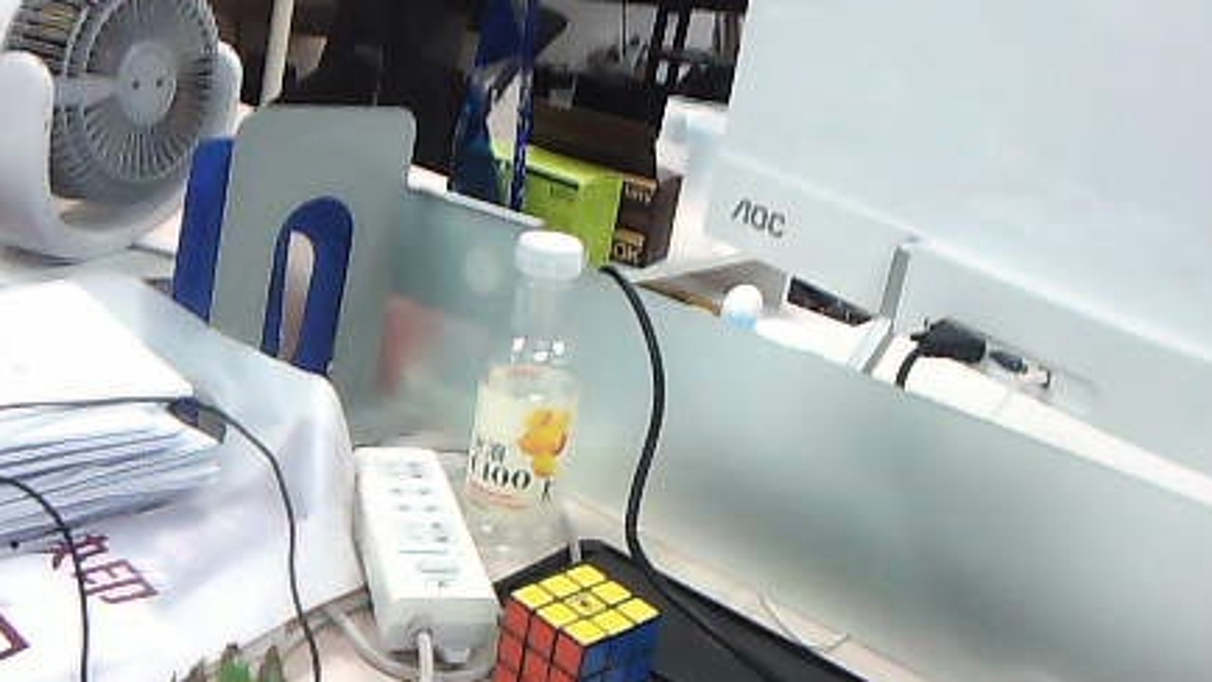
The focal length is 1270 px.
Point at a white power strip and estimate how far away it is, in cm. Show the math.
Position in the image: (423, 566)
Edges: (364, 572), (470, 536)
Apparent size = sqrt((470 - 364)**2 + (572 - 536)**2) = 112 px
True size ~ 6.3 cm
Depth = focal length * true size / apparent size = 1270 * 6.3 / 112 = 71.4 cm
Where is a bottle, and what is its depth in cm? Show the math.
Position in the image: (529, 401)
Edges: (506, 570), (546, 232)
Apparent size = sqrt((546 - 506)**2 + (570 - 232)**2) = 340 px
True size ~ 20.9 cm
Depth = focal length * true size / apparent size = 1270 * 20.9 / 340 = 78.1 cm
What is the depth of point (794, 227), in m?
1.011
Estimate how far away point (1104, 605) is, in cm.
69.1
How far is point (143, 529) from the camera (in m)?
0.679
